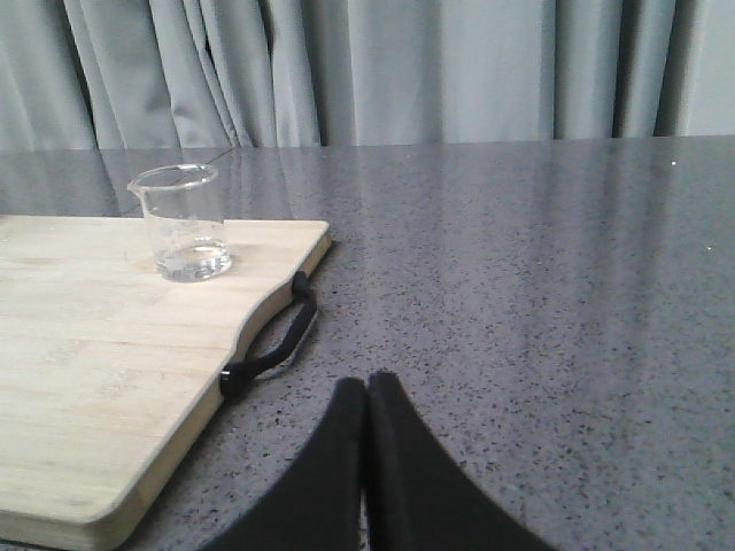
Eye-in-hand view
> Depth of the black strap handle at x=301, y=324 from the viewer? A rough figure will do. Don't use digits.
Thirty centimetres
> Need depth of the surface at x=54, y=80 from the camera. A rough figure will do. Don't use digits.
Seventy-seven centimetres
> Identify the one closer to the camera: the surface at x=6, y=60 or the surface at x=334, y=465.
The surface at x=334, y=465
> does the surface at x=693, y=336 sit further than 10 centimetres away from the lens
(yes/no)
Yes
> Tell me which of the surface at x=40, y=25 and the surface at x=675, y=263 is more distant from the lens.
The surface at x=40, y=25
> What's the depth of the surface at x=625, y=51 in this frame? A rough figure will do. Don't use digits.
Sixty-six centimetres
